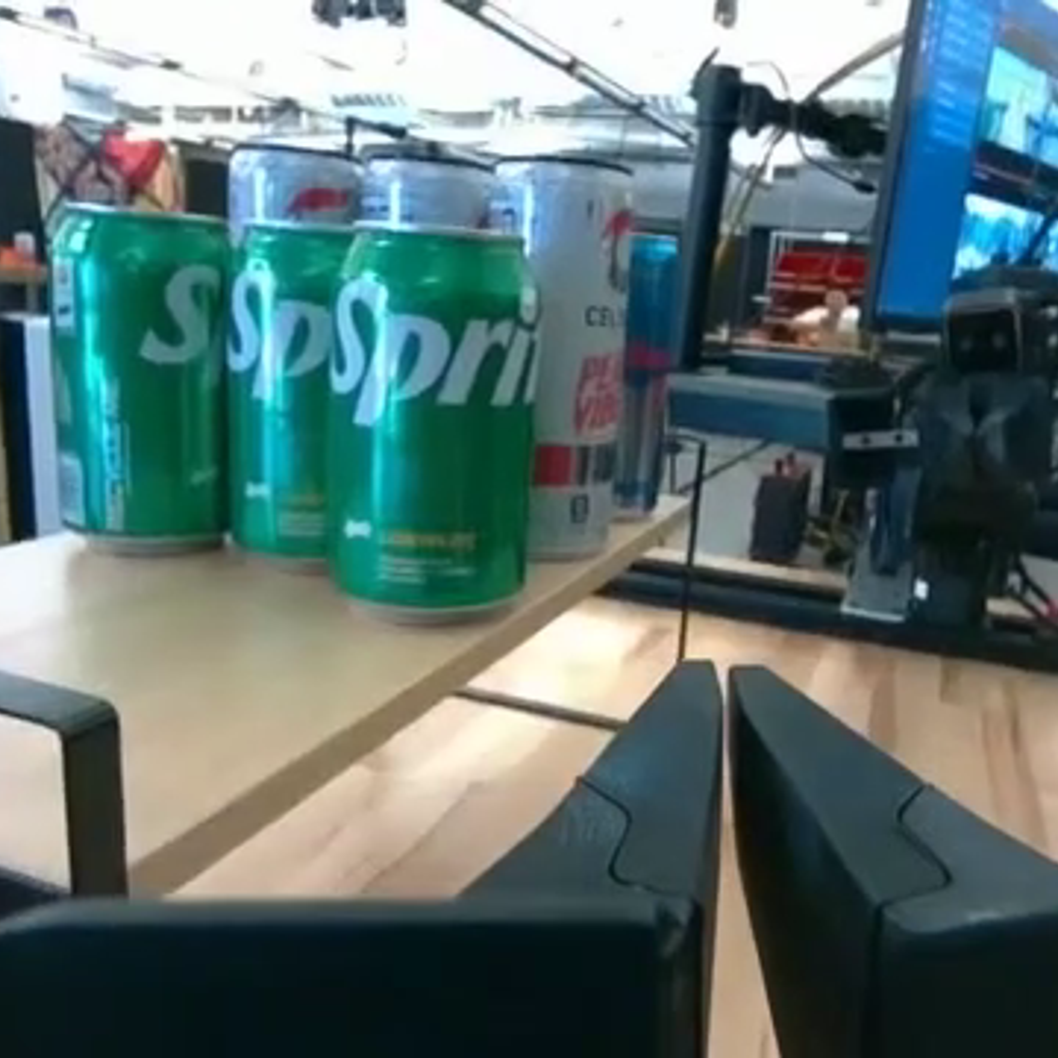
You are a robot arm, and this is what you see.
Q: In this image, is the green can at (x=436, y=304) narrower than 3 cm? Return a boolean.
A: false
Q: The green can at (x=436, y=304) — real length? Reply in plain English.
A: The actual length of the green can at (x=436, y=304) is close to 11.6 cm.
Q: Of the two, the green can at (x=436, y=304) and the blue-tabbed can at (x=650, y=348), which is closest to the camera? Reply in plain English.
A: Depth-wise, of the green can at (x=436, y=304) and the blue-tabbed can at (x=650, y=348), the nearer is the green can.
